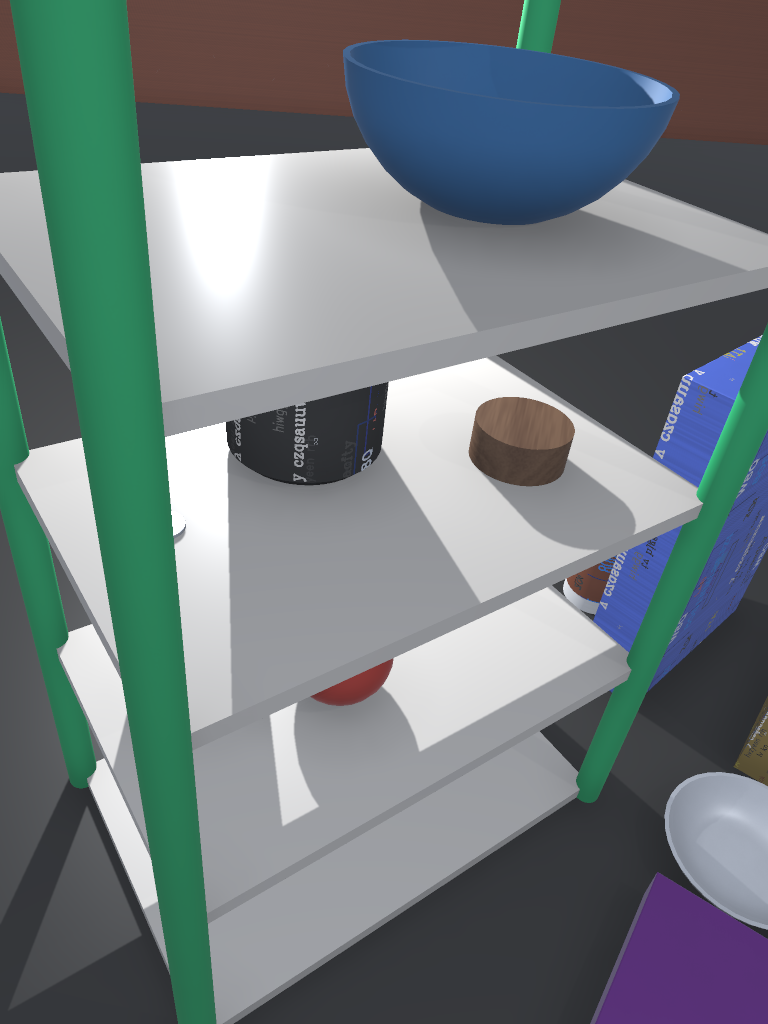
Operator: Which of the cylinder at (520, 441) and the bowl at (502, 137) is the camera farther from?
Robot: cylinder
Operator: Is the spot at pixel (723, 97) further away from the camera than the spot at pixel (704, 241)? Write 1 for yes and 0 for no.
Robot: 1
Operator: Which one is farther, camera-wise: the spot at pixel (181, 244) or the spot at pixel (138, 417)?
Robot: spot at pixel (181, 244)
Operator: Is the spot at pixel (727, 790) less than 1000 mm away from where the picture was taken? Write 1 for yes and 0 for no.
Robot: 1
Operator: Which one is more distant from the lens: the spot at pixel (709, 216) or the spot at pixel (461, 1001)?
Robot: spot at pixel (461, 1001)
Operator: What's the straight distance from the spot at pixel (181, 244) over to the bowl at (502, 137) in mm?
Robot: 122
